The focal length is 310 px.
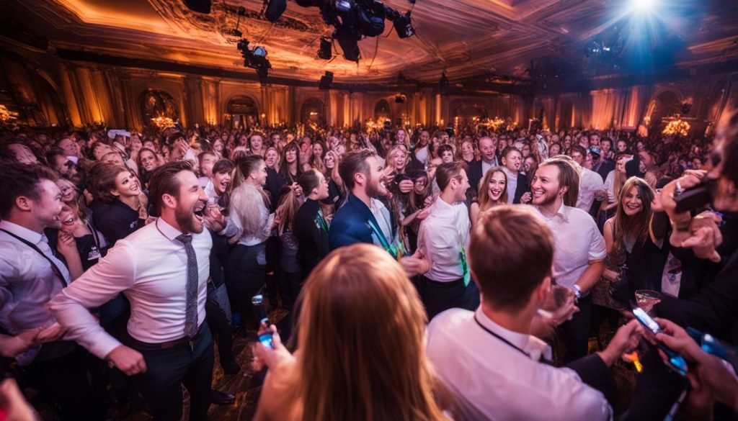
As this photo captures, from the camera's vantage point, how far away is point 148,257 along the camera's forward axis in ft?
5.70

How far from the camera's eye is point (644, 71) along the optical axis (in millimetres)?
14070

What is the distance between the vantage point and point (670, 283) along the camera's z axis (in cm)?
205

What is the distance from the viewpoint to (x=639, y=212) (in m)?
2.69

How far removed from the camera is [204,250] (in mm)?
2123

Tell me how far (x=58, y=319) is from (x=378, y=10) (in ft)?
20.6

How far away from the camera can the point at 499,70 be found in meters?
16.2

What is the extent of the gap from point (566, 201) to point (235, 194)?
10.4 ft

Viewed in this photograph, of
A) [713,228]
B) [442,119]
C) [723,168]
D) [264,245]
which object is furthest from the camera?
[442,119]

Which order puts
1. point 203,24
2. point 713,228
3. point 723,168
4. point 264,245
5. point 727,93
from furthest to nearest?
point 727,93, point 203,24, point 264,245, point 713,228, point 723,168

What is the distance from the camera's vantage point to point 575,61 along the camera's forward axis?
13.8 metres

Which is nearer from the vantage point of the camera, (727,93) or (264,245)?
(264,245)

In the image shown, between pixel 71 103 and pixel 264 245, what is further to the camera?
pixel 71 103

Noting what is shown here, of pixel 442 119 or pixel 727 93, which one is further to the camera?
pixel 442 119

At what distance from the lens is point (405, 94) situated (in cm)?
2102

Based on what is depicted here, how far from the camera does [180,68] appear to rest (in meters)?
14.9

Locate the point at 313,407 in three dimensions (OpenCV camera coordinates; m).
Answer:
(-0.15, 0.53, 0.84)

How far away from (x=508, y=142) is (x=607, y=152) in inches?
160

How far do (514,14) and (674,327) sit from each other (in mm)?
9529

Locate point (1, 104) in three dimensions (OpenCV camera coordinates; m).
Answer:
(-11.65, -3.36, 9.95)

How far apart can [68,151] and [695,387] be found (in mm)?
8039

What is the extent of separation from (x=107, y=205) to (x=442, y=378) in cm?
304

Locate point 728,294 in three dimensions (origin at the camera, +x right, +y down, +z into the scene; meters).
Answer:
(1.57, 0.37, 1.37)
